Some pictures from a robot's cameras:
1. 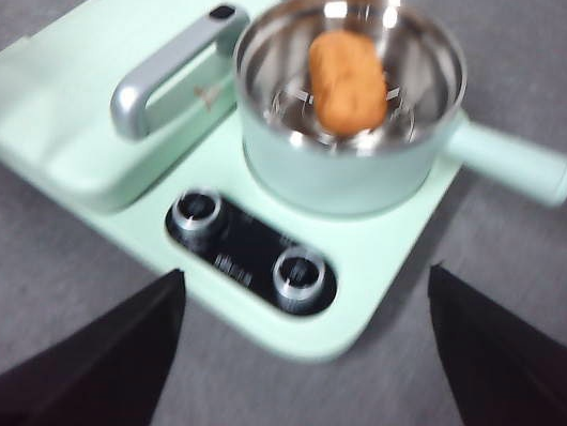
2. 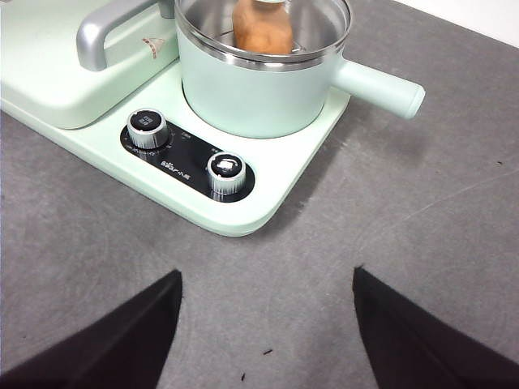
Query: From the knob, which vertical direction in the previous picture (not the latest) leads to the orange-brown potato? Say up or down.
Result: up
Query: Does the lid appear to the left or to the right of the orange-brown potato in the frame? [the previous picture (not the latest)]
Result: left
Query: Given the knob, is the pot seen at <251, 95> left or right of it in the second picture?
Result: right
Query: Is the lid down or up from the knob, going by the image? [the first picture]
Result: up
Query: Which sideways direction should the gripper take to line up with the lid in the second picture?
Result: left
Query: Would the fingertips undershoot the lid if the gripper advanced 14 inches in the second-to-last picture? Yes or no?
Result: no
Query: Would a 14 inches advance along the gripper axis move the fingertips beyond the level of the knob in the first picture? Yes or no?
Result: yes
